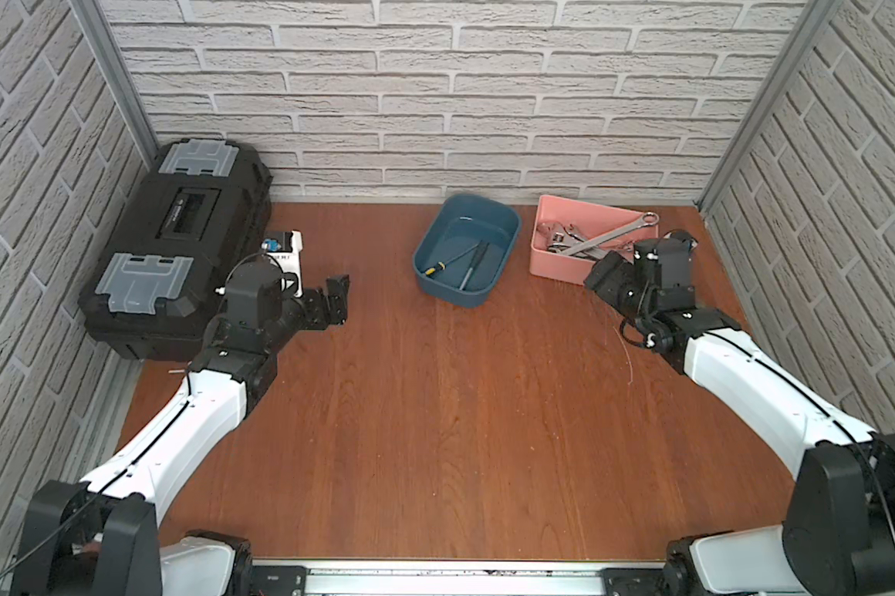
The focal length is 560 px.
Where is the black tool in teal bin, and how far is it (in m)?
(474, 248), 1.145 m
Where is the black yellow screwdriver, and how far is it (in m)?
(438, 265), 1.104 m
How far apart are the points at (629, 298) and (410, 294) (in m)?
0.434
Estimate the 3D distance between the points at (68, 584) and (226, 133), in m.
0.879
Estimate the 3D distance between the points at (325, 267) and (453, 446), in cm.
43.4
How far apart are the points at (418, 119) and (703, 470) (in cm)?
78.8
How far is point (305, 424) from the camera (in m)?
0.912
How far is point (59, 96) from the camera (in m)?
0.866
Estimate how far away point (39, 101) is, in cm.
81.7
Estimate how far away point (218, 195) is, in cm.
99.2
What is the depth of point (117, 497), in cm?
43.4
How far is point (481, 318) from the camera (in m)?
1.041
